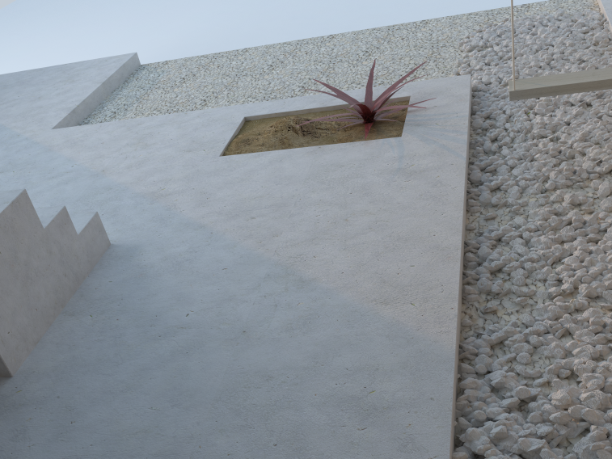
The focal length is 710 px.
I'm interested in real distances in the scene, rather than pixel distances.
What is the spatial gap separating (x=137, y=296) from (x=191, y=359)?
555 millimetres

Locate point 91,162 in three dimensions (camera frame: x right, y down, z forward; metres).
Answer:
(-1.31, -0.41, 4.38)

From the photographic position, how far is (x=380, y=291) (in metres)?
2.65

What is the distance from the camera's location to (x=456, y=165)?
340 centimetres

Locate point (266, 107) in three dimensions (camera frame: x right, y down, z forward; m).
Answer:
(-0.25, -0.75, 4.57)

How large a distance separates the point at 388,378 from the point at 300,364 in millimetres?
315

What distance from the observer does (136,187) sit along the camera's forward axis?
12.9 ft

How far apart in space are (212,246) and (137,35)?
26.3 ft

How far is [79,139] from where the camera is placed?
4.80m

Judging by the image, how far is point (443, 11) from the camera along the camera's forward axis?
8231mm

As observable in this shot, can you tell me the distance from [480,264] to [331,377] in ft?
2.97

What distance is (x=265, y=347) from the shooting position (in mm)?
2495

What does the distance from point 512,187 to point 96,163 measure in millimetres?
2451

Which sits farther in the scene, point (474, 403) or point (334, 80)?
point (334, 80)

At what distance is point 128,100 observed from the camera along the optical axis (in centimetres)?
569

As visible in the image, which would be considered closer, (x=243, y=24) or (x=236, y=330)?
(x=236, y=330)

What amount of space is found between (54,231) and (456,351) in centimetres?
173

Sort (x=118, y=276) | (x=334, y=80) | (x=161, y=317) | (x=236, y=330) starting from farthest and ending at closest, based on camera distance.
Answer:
(x=334, y=80) > (x=118, y=276) > (x=161, y=317) > (x=236, y=330)

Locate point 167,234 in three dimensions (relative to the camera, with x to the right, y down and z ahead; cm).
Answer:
(-65, 3, 338)

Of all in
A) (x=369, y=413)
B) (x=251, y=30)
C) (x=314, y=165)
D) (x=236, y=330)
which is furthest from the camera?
(x=251, y=30)

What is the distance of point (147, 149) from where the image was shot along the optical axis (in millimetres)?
4389

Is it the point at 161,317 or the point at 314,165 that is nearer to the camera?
the point at 161,317

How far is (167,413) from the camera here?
2290 mm
